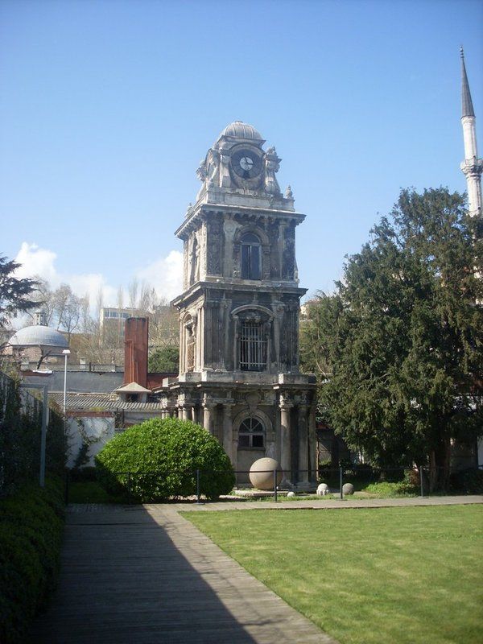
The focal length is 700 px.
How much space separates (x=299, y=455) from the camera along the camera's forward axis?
33.5 meters

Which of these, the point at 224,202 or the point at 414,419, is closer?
the point at 414,419

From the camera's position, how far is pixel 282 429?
33531 mm

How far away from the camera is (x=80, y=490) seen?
29281 mm

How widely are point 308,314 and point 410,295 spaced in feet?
34.3

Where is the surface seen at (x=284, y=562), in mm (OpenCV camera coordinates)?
(746, 4161, 12164)

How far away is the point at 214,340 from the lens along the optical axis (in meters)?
33.8

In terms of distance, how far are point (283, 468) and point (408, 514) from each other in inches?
532

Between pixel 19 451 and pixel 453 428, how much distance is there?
18692 mm

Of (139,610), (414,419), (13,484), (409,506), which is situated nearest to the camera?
(139,610)

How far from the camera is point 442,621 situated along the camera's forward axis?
8.20 meters

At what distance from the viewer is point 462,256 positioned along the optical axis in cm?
2866

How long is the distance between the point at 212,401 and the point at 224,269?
21.6 feet

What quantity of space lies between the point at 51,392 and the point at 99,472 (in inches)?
980

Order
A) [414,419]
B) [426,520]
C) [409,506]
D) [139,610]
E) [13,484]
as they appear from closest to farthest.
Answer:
[139,610]
[13,484]
[426,520]
[409,506]
[414,419]

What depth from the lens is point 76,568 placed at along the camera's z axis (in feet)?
39.7

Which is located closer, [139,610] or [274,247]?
[139,610]

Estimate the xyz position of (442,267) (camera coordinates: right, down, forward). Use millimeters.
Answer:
(8300, -2246, 29031)

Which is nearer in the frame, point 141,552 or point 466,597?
point 466,597

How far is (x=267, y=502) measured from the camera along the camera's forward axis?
23.5 metres

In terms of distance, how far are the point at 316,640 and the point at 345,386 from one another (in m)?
22.7

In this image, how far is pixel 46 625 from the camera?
8.48 metres

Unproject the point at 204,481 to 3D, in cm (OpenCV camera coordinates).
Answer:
(-124, 539, 2369)
